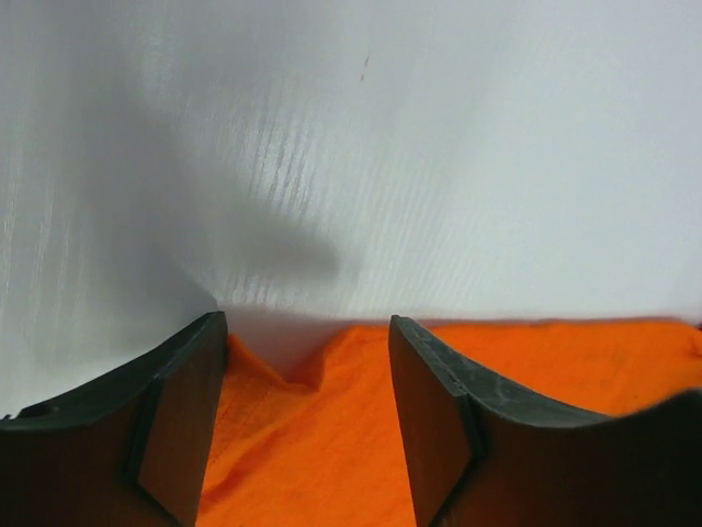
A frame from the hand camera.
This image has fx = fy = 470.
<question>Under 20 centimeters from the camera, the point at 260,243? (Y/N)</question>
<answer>Y</answer>
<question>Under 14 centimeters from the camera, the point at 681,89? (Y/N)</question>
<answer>N</answer>
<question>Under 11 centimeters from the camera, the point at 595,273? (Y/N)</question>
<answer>N</answer>
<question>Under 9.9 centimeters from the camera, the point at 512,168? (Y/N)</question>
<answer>N</answer>
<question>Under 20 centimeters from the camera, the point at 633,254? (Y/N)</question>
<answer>N</answer>
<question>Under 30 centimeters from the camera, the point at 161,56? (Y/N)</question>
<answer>Y</answer>
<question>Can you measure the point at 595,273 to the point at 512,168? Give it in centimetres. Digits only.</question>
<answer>9.6</answer>
